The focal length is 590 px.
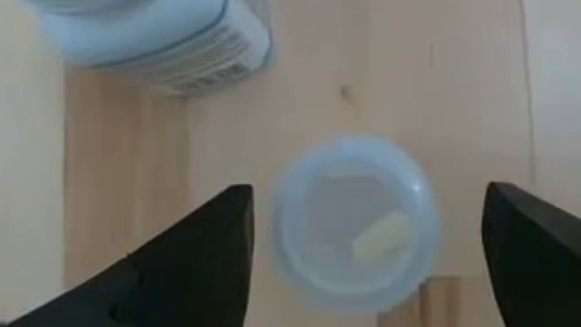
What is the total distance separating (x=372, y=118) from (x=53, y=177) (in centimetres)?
9.9

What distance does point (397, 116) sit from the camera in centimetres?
16.2

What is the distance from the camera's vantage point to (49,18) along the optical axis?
102 mm

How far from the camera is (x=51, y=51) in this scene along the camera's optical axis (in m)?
0.181

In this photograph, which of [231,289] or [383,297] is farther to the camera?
[383,297]

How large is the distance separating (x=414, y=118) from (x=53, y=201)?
111 mm

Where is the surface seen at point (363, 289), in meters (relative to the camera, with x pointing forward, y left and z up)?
(0.116, -0.015, -0.025)

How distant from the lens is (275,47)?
6.62 inches

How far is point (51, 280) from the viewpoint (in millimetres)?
182

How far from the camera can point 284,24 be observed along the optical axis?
0.168 metres

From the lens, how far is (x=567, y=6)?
0.153 meters

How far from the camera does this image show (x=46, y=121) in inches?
7.15

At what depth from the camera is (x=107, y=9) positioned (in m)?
0.097

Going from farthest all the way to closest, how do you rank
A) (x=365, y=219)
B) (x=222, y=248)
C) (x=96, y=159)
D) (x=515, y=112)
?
(x=96, y=159), (x=515, y=112), (x=365, y=219), (x=222, y=248)

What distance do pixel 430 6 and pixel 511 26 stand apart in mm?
23

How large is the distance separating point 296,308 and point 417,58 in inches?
3.08

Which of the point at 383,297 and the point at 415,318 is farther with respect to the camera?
the point at 415,318

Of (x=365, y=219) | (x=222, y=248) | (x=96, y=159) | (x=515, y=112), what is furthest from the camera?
(x=96, y=159)

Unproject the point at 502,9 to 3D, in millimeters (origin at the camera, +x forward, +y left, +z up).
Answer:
(156, -59, 43)

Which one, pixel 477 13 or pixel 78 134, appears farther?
pixel 78 134

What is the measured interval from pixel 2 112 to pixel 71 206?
0.124 feet

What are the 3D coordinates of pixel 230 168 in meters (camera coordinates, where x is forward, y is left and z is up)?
(0.171, 0.017, -0.001)
